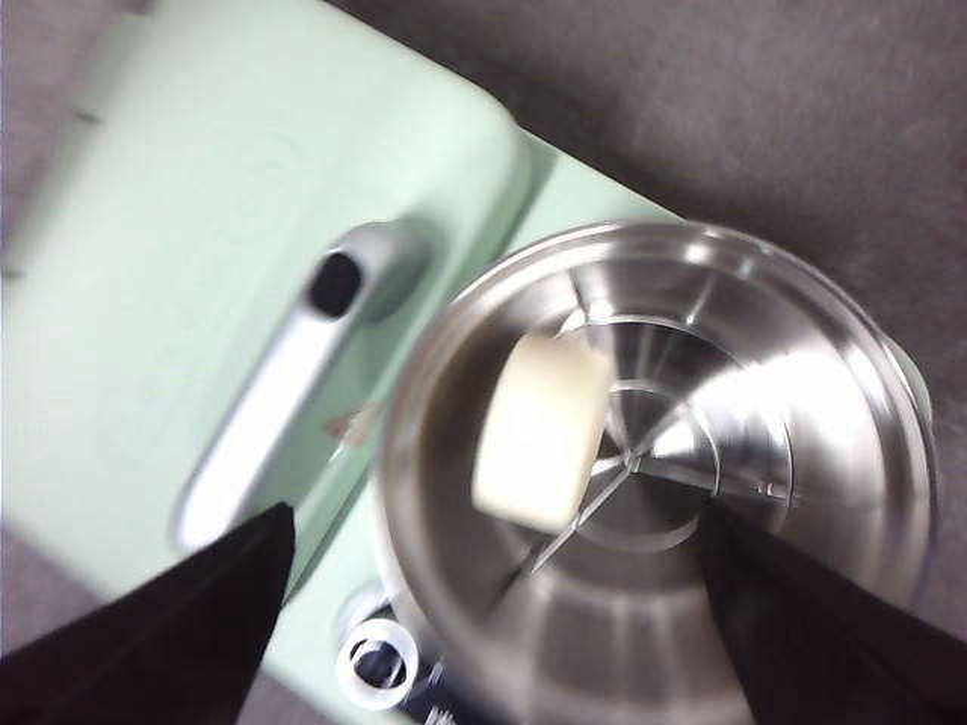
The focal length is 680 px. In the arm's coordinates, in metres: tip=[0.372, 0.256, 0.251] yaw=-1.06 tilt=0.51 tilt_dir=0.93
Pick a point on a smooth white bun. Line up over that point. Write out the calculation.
Smooth white bun: at (541, 429)
Going straight down, the gripper lands at: (558, 483)
Error right in the picture: about -0.004 m
Error up in the picture: about 0.016 m
Picture right, in the arm's axes = (cos(yaw), sin(yaw)) = (cos(-1.06), sin(-1.06)) = (0.489, -0.872)
Picture up, in the arm's axes = (-sin(yaw), cos(yaw)) = (0.872, 0.489)
Move = error right * picture right + error up * picture up = -0.004 * (0.489, -0.872) + 0.016 * (0.872, 0.489) = (0.012, 0.011) m
Goal = tip + move = (0.372, 0.256) + (0.012, 0.011) = (0.384, 0.267) m
Distance to move = sqrt(0.012^2 + 0.011^2) = 0.016 m
Lined up before the move (within 0.02 m)? 0.016 < 0.02, so yes
